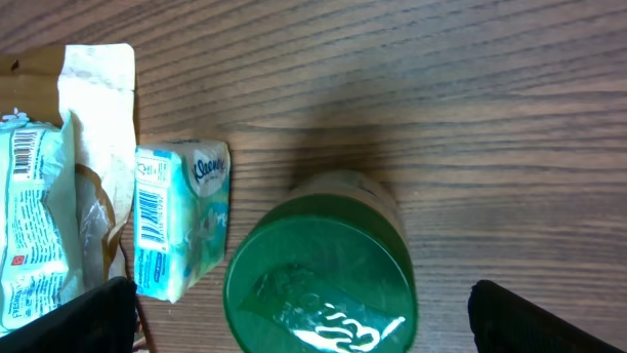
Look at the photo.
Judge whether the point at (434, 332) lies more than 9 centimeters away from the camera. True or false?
True.

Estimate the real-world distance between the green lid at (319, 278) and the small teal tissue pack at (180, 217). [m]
0.077 meters.

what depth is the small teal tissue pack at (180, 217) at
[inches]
5.9 inches.

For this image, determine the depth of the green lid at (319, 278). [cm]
10.7 centimeters.

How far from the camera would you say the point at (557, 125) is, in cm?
16.1 centimeters.

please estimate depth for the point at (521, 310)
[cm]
7.4 centimeters.

